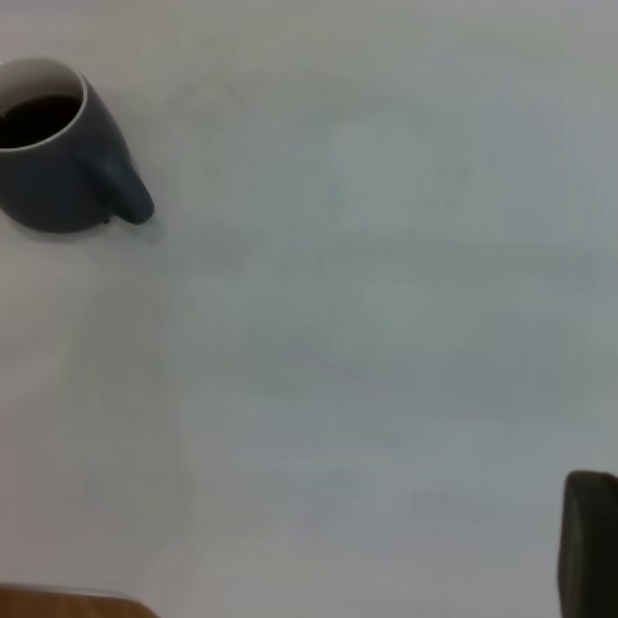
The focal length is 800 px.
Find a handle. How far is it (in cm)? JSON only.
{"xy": [110, 167], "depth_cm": 49.6}
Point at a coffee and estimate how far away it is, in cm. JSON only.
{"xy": [40, 118], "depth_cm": 51.4}
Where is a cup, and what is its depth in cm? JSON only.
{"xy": [52, 160], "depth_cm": 46.8}
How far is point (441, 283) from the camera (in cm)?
53.0
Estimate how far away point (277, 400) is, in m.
0.489
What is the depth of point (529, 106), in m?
0.604
